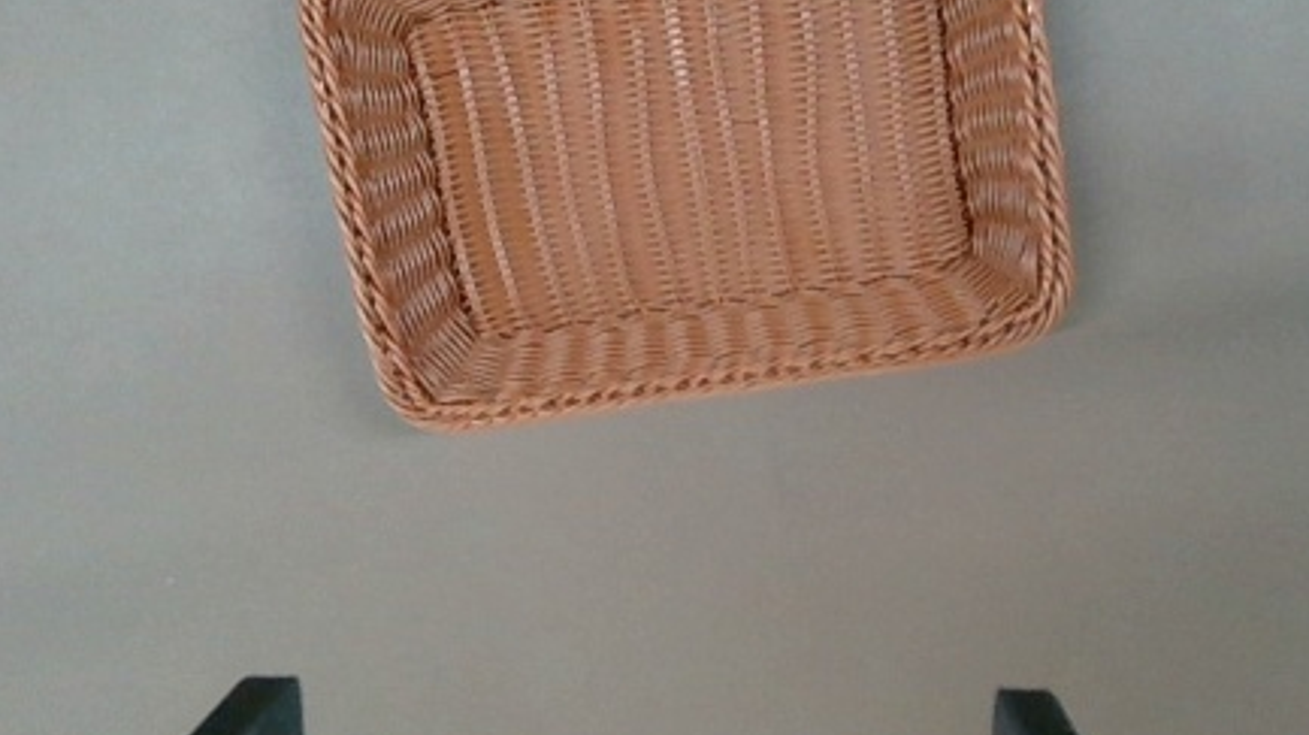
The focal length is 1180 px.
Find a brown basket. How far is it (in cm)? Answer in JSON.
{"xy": [684, 131], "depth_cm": 61.4}
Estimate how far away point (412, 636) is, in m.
0.663
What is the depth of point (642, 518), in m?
0.651
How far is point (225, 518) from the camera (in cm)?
65.4
